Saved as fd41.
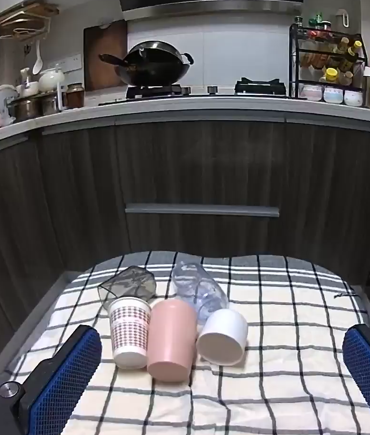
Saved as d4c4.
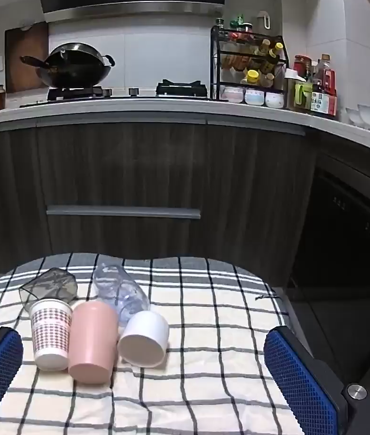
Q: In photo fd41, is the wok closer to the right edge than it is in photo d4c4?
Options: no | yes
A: yes
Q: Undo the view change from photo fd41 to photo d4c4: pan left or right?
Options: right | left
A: left
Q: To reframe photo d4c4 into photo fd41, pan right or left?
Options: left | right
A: left
